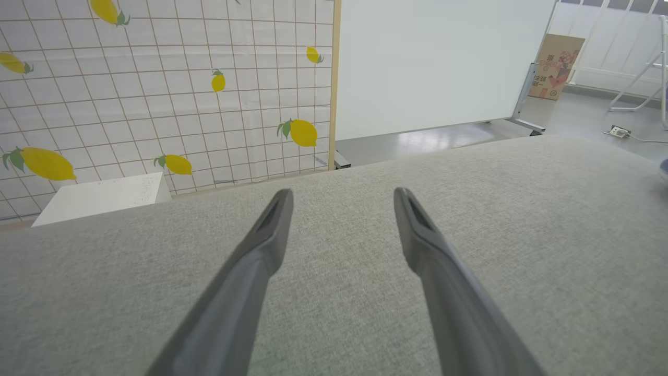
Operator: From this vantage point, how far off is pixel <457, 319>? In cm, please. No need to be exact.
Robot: 6 cm
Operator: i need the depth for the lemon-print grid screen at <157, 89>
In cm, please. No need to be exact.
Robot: 54 cm
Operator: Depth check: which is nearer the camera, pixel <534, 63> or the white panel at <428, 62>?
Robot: the white panel at <428, 62>
